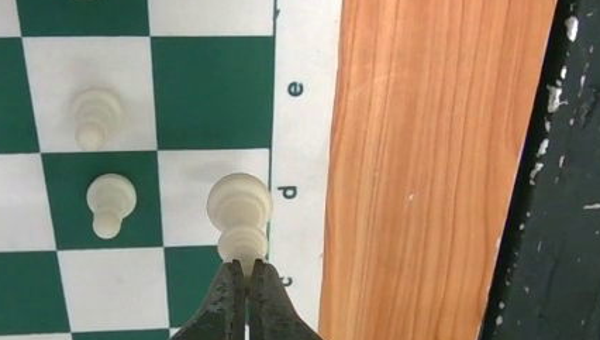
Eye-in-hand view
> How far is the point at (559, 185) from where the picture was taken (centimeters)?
23.0 centimeters
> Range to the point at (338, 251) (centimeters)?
22.7 centimeters
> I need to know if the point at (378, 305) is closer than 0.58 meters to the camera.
Yes
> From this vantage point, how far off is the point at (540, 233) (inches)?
9.4 inches
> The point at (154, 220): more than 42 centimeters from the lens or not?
No
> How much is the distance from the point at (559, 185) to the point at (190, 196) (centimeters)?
13.5 centimeters
